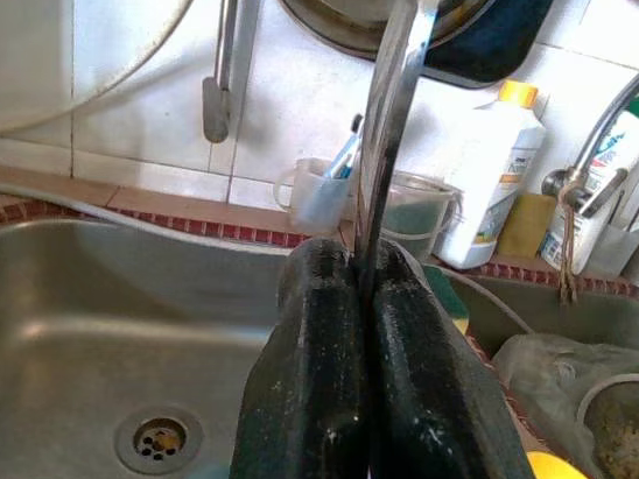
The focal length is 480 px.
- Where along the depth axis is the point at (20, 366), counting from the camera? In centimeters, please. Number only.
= 50.1
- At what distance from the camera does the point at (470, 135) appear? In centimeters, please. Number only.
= 55.2
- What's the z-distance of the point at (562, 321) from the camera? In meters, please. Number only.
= 0.666
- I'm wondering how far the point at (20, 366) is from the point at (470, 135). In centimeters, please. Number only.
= 56.3
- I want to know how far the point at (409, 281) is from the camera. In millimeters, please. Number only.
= 77
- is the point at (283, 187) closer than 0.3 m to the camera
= nope
